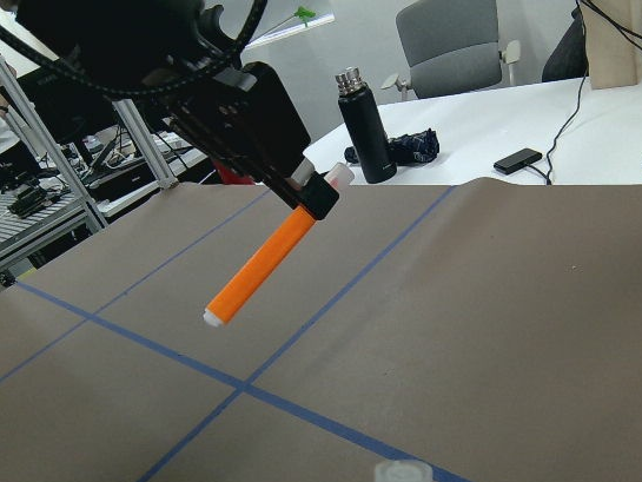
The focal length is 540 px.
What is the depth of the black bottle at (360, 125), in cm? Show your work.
True span ≈ 6.6 cm
Opposite edges: (348, 130), (379, 119)
Span in the image = √((379 − 348)² + (130 − 119)²) = 33 px
Depth = focal length × true span ÷ span in the image = 540 × 6.6 ÷ 33 = 108.0 cm
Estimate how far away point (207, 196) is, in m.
1.12
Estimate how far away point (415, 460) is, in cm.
39.0
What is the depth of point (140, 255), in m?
0.97
